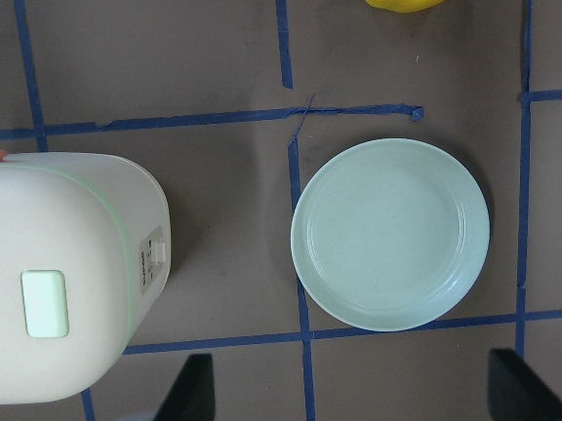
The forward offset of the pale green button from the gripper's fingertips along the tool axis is 121mm.
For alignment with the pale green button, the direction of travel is left.
